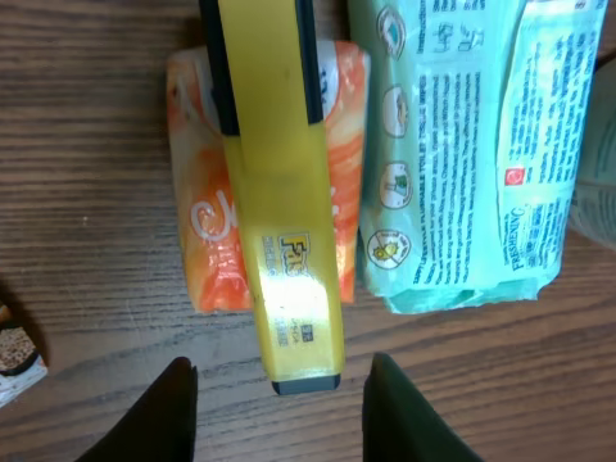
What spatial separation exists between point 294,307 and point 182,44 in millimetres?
82

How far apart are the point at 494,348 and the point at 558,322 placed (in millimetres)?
29

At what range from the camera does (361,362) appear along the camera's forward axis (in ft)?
0.575

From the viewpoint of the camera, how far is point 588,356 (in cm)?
19.8

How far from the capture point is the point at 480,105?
118mm

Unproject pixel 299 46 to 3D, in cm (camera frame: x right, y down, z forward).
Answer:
(-0.2, -3.9, 8.8)

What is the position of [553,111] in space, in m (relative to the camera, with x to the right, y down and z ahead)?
(0.068, -0.034, 0.123)

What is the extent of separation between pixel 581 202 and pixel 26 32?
6.72 inches

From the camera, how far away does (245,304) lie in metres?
0.126

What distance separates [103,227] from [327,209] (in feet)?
0.255

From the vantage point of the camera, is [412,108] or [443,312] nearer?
[412,108]

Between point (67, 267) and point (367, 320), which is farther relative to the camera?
point (367, 320)

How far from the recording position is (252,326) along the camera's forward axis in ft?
0.522

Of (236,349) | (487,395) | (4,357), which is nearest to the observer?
(4,357)

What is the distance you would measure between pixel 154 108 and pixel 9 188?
5.3 cm

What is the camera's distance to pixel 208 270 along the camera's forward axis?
118 millimetres

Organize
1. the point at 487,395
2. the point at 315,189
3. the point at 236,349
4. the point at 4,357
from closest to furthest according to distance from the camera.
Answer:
the point at 315,189 → the point at 4,357 → the point at 236,349 → the point at 487,395

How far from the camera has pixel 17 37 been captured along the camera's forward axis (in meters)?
0.109

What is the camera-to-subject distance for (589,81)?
121 mm

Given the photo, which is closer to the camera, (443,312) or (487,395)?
(443,312)

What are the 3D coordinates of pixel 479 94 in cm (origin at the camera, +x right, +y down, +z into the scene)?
(4.6, -3.7, 11.7)

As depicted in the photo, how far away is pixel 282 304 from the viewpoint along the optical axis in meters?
0.114

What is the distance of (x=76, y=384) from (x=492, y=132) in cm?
17.0
